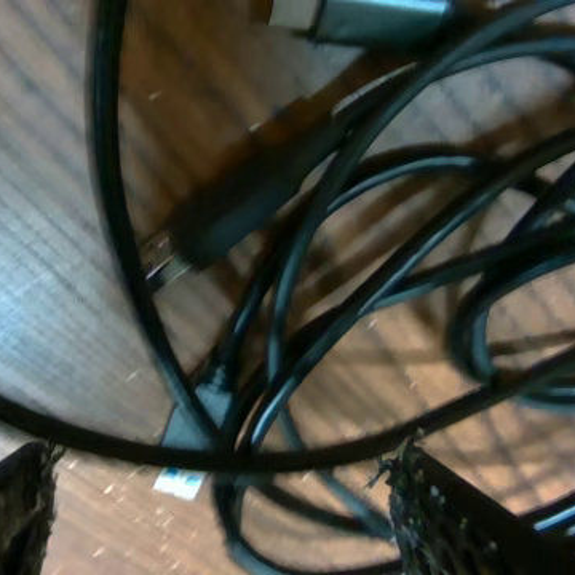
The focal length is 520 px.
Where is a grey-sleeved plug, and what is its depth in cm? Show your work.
Position in the image: (396, 24)
Edges: (278, 25), (444, 25)
Size in the image = 444 − 278 = 166 px
True size ≈ 2.8 cm
Distance = focal length × true size / size in the image = 520 × 2.8 / 166 = 8.8 cm
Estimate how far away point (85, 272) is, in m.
0.112
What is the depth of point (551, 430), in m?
0.148
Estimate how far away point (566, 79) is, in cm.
10.0
